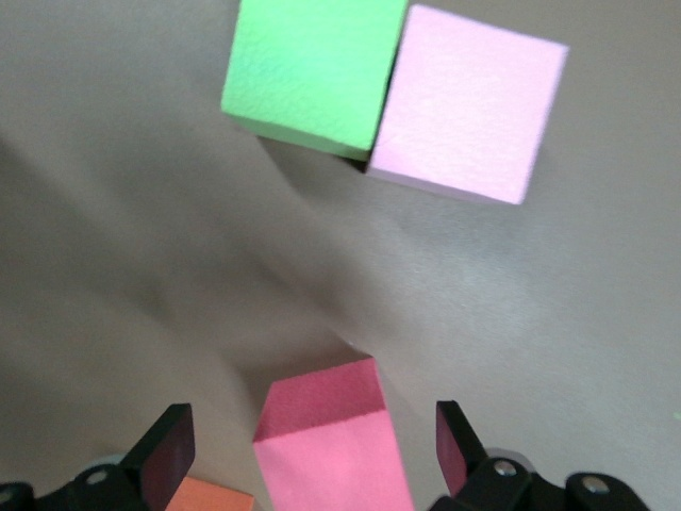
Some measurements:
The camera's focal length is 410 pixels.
Q1. Move the end effector until it points at the green block @ 311,61 — how far in each direction, sideways and vertical, in m? Just the number. Count right and down as positive.
A1. (-0.001, -0.133)

Q2. What's the distance from the claw tips to the orange block @ 195,495, in m? Just the number.
A2. 0.120

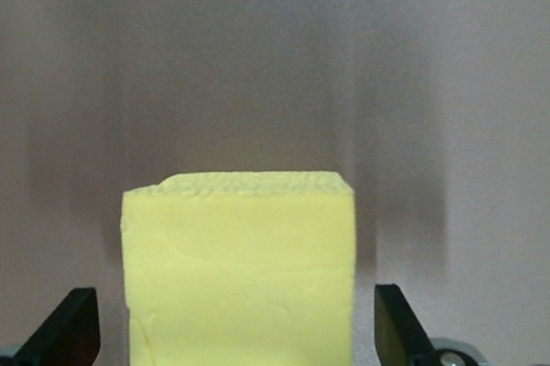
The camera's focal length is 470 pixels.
Q3. Move the end effector until it points at the yellow block — how far in each direction, sideways and vertical, in m? Just the number. Positive means right and down.
A3. (+0.003, -0.032)

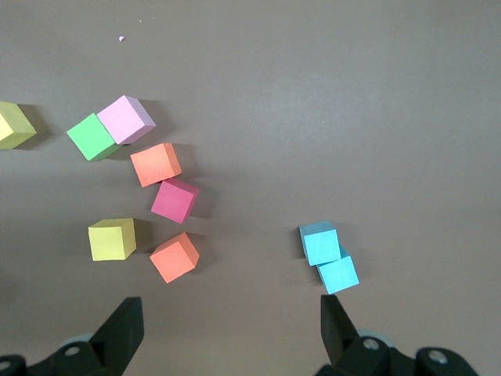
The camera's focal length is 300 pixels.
Q4. Move the end effector until it points at the mauve-pink block @ 126,119 — how far in each direction, sideways and vertical, in m? Just the number. Count right and down as positive.
A4. (-0.197, -0.136)

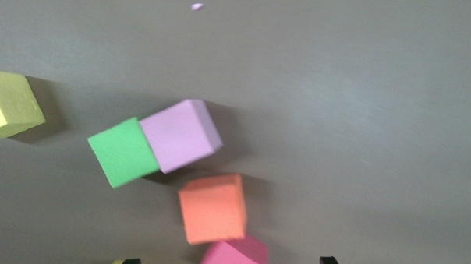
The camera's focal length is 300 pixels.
Q5. Move the end effector until it points at the mauve-pink block @ 181,132 — how far in each direction, sideways and vertical, in m? Just the number. Count right and down as positive.
A5. (-0.060, -0.062)

